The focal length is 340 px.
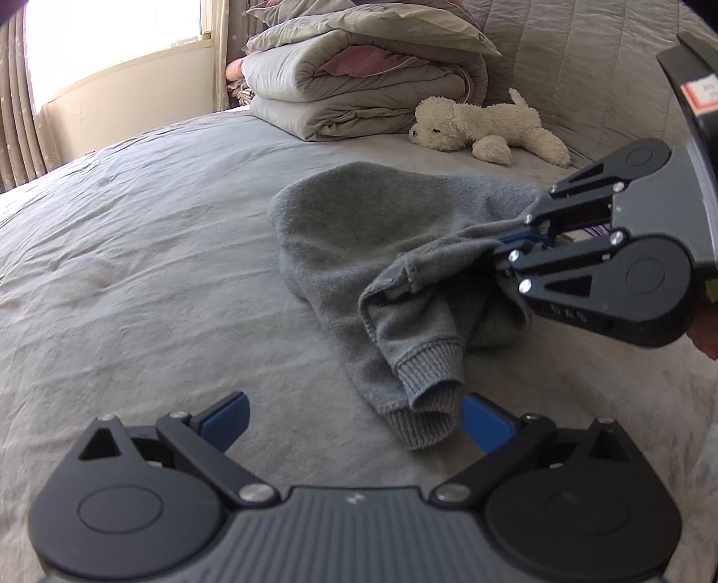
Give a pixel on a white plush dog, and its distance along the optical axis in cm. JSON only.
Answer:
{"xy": [485, 128], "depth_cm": 52.4}

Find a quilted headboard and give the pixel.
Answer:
[583,67]

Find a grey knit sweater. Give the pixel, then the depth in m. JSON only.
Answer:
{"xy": [372, 233], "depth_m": 0.252}

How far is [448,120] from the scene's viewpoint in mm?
518

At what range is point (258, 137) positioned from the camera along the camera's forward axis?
2.239 feet

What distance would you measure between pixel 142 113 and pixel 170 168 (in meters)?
1.892

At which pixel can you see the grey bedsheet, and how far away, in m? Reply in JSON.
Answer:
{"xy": [134, 250], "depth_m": 0.316}

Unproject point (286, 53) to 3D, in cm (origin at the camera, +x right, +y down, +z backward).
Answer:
(-16.8, -64.4, -62.7)

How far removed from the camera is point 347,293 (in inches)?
8.21

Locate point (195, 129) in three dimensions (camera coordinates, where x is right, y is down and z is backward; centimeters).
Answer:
(-51.6, -60.2, -87.9)

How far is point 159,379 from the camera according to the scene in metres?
0.187

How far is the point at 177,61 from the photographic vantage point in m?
1.546

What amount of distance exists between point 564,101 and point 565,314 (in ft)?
2.519

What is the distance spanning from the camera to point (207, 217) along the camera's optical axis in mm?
361

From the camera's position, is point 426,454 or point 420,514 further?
point 426,454

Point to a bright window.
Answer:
(112, 40)

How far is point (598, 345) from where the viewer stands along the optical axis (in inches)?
8.42

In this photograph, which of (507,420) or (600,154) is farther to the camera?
(600,154)

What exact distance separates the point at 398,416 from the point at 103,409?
0.612 ft

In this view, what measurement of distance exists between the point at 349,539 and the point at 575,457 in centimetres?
6.1

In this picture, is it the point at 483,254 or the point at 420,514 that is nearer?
the point at 420,514

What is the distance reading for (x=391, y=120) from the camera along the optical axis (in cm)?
65.2
